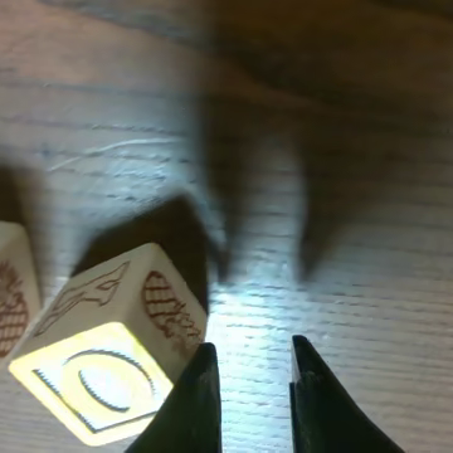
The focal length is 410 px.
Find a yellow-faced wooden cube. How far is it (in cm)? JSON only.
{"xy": [108, 350], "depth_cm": 8.2}
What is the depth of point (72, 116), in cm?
9.0
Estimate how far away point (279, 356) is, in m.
0.120
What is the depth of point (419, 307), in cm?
11.0
